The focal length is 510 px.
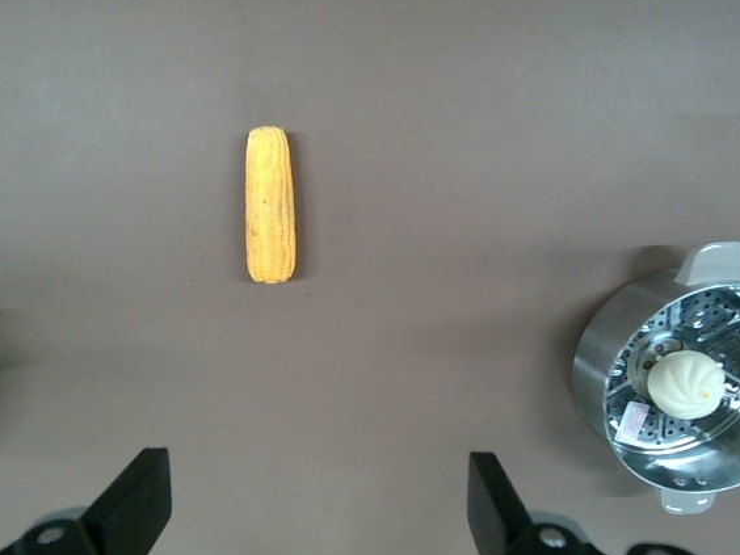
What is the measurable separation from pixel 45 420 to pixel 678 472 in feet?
2.469

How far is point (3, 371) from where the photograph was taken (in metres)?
0.564

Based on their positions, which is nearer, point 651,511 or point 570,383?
point 570,383

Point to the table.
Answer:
[315,486]

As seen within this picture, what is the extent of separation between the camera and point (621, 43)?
0.525m

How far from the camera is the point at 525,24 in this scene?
0.514 metres

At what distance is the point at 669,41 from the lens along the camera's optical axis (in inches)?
20.77

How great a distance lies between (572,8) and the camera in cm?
51.4

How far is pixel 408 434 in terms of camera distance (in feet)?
2.015

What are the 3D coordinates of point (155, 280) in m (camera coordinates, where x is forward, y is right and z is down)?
(0.551, -0.236, 0.003)

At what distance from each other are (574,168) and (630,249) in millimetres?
116

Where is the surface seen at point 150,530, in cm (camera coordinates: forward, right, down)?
(13.2, -5.8, 6.7)

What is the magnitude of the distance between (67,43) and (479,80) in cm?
41.4

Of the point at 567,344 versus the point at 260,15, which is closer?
the point at 260,15

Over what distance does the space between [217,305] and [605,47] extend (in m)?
0.493

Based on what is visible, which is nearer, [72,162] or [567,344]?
[72,162]

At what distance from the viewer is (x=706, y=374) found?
57.3 centimetres

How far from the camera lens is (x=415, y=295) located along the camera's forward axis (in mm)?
574
